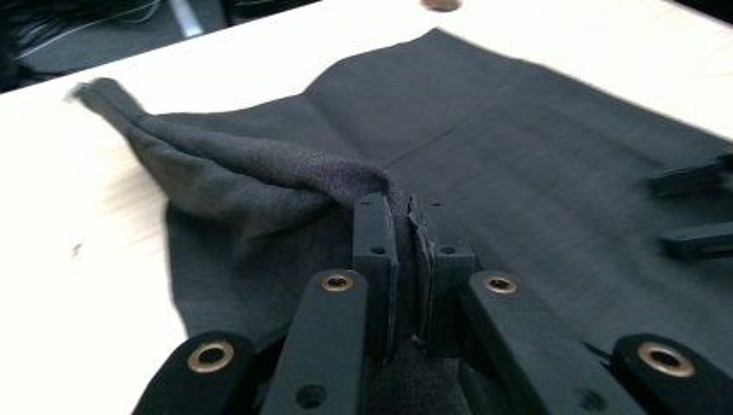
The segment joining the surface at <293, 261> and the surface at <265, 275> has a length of 0.8 inches.
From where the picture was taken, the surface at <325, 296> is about 2.6 inches away.
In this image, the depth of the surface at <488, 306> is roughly 2.6 inches.
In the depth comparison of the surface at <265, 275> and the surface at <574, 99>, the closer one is the surface at <265, 275>.
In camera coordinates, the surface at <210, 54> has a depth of 15.5 inches.
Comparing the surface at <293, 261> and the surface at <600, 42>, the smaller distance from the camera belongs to the surface at <293, 261>.
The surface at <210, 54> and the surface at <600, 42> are 16.9 inches apart.
